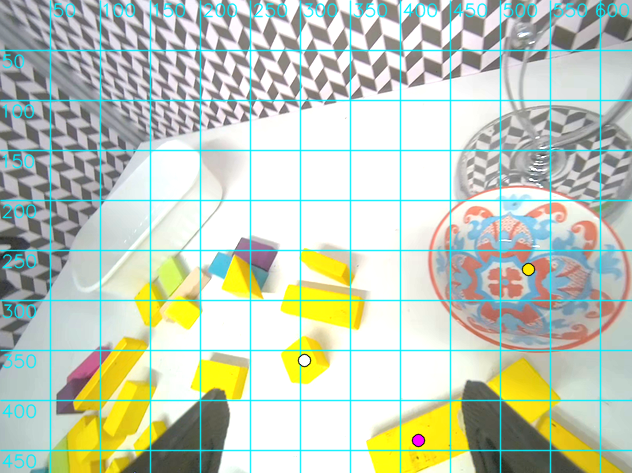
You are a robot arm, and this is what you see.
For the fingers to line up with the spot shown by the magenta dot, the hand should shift 0.07 metres right.
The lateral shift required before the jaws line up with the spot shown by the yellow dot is 0.17 metres right.
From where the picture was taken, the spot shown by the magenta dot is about 0.20 metres away.
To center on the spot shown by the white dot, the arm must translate left.
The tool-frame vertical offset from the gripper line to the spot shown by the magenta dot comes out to 0.13 metres down.
